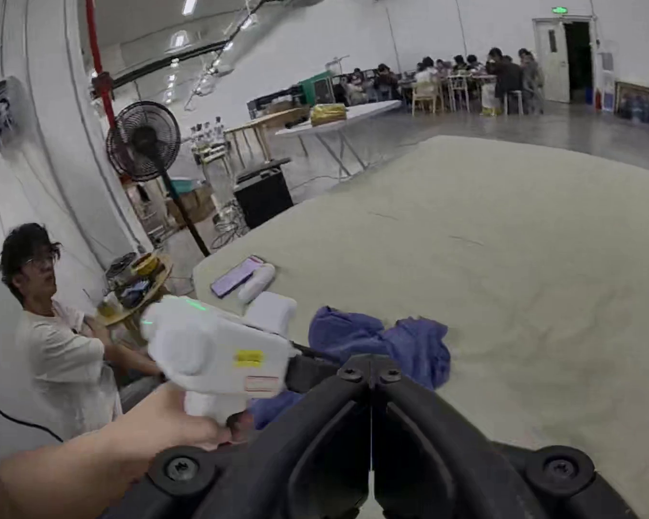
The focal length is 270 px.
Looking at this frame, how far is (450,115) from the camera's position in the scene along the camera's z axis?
413.3 centimetres

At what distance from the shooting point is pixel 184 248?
2.47 m

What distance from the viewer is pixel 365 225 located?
779 mm

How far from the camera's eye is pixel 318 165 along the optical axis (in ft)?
11.30

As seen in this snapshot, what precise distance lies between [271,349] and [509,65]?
5.06m

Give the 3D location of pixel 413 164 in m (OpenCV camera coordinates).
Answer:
(0.378, -0.414, 1.092)

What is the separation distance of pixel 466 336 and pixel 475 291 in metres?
0.11

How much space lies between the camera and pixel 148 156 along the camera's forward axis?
99.6 centimetres

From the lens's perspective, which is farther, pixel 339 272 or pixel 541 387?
pixel 339 272

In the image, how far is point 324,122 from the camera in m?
1.04

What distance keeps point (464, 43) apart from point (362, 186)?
283.58 inches

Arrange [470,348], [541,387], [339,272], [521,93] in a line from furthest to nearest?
1. [521,93]
2. [339,272]
3. [470,348]
4. [541,387]

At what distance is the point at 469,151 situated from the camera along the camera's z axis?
41.70 inches

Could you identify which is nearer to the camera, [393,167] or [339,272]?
[339,272]

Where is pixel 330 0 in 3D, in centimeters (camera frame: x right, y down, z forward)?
(-25.7, -924.9, 688.7)

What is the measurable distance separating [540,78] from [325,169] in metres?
4.46

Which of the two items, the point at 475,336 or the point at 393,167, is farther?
the point at 393,167

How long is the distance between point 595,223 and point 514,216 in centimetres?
23.7

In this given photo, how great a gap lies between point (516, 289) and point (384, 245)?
338 millimetres

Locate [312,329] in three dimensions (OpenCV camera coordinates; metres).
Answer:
(-0.023, 0.121, 0.466)

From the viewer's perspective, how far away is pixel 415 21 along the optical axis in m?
5.40

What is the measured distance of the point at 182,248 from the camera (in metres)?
2.46

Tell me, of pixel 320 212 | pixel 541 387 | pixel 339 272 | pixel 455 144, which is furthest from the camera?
pixel 455 144
